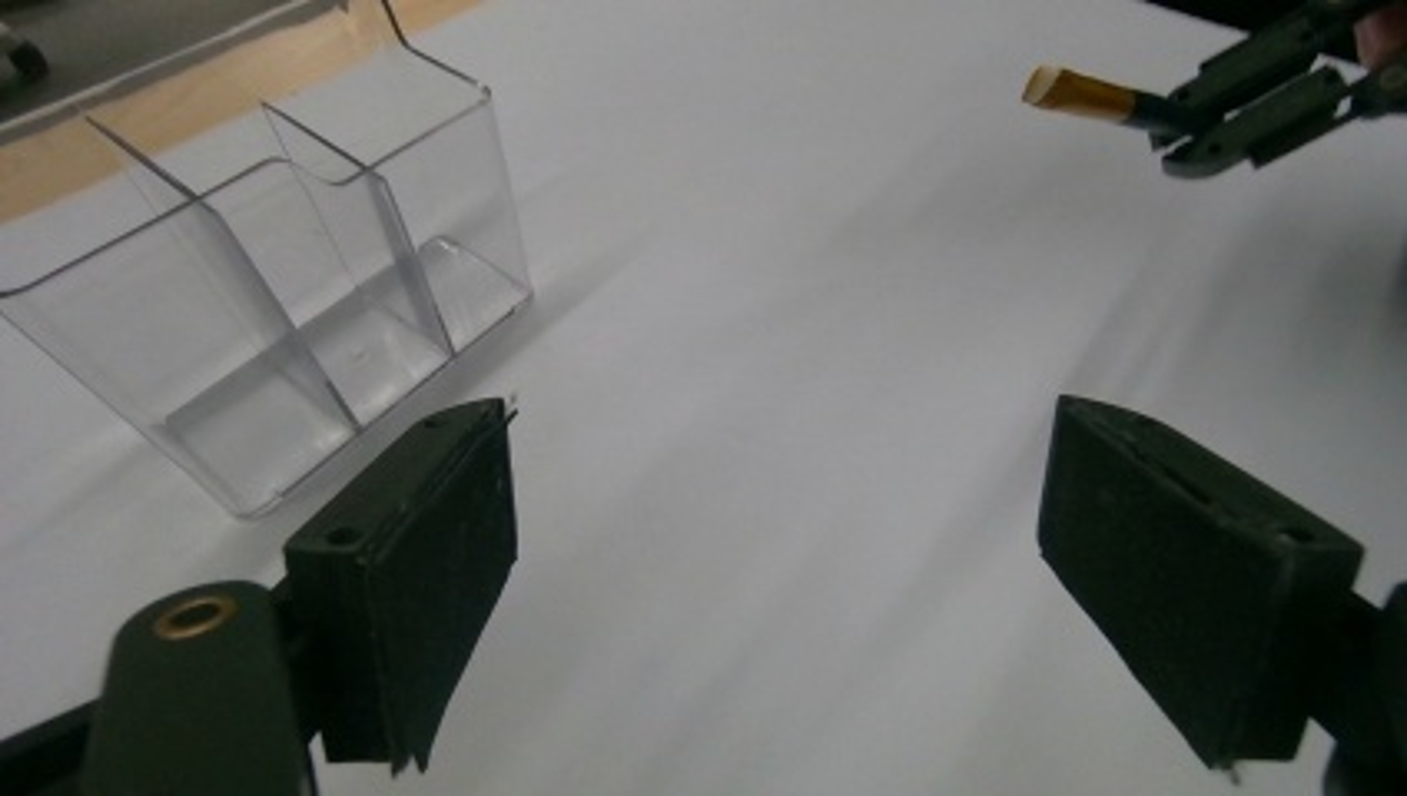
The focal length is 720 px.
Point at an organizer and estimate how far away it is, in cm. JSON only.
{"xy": [260, 243], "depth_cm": 17.5}
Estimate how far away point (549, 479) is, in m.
0.235
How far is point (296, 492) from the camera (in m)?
0.229
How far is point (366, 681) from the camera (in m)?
0.064
